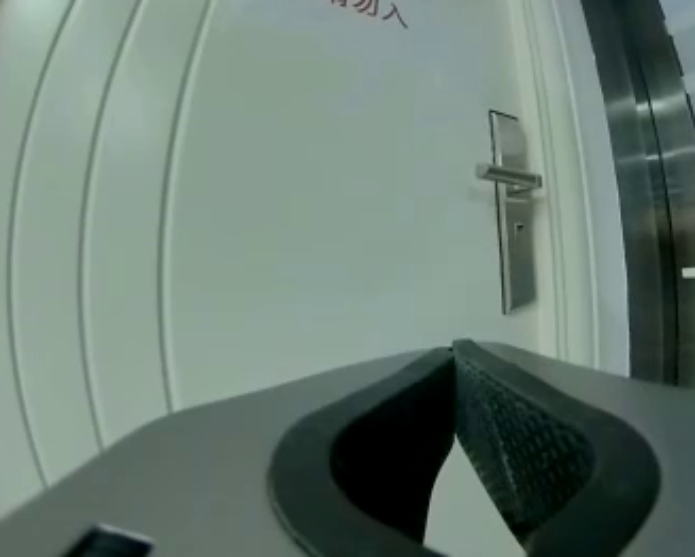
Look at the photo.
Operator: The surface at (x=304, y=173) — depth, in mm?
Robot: About 352 millimeters
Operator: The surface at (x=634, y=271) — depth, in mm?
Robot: About 538 millimeters
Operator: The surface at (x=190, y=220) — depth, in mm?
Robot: About 319 millimeters
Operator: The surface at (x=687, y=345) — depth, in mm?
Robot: About 505 millimeters
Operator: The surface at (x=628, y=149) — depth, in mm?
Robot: About 507 millimeters
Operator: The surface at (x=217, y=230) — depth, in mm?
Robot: About 328 millimeters
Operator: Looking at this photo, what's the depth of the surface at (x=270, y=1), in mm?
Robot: About 316 millimeters
